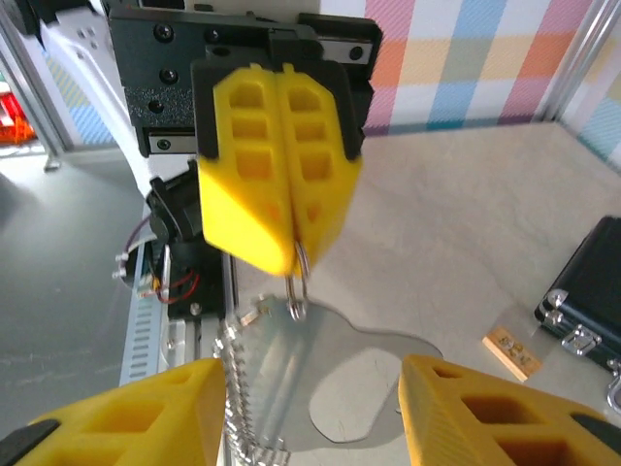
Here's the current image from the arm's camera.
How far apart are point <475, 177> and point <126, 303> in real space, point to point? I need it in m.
about 0.60 m
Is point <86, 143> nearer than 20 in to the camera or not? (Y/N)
N
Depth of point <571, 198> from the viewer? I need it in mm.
about 646 mm
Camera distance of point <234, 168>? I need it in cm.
about 11 cm
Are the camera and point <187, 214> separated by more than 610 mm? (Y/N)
N
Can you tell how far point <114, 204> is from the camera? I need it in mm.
about 608 mm
